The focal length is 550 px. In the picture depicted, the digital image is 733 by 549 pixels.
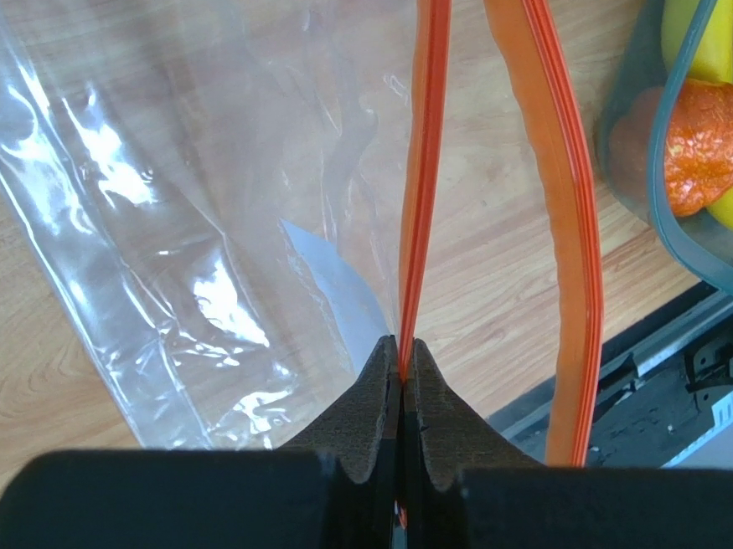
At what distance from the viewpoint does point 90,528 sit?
3.2cm

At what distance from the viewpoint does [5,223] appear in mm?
235

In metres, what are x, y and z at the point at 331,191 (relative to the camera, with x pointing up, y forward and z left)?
(0.043, 0.281, 0.017)

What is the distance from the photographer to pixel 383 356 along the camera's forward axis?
0.12 m

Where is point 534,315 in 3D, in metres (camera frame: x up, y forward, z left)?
(-0.027, 0.357, -0.113)

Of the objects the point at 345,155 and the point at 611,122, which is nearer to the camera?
the point at 345,155

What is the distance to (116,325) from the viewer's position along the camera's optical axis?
26.3cm

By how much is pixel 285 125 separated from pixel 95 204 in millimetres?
91

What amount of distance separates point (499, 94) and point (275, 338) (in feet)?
0.60

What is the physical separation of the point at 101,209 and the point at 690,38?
276 mm

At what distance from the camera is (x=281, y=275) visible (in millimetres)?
285

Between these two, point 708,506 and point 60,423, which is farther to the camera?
point 60,423

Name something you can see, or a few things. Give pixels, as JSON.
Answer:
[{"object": "orange-red zipper", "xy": [424, 163]}]

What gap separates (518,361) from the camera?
0.36 m

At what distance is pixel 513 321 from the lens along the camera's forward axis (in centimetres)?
35.1

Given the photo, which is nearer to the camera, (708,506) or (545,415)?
(708,506)

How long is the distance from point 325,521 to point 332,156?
0.836 ft

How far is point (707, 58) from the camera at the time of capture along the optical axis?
29.6 centimetres
